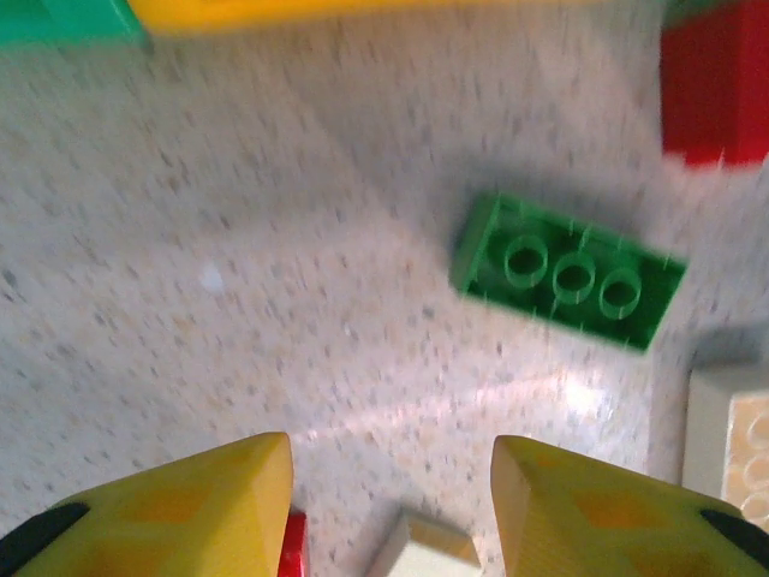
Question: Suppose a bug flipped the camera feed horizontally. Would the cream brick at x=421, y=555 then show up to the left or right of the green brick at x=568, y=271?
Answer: Right

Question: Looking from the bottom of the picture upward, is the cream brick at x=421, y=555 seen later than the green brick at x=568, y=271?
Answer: No

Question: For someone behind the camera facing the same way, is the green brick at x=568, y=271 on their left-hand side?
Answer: No

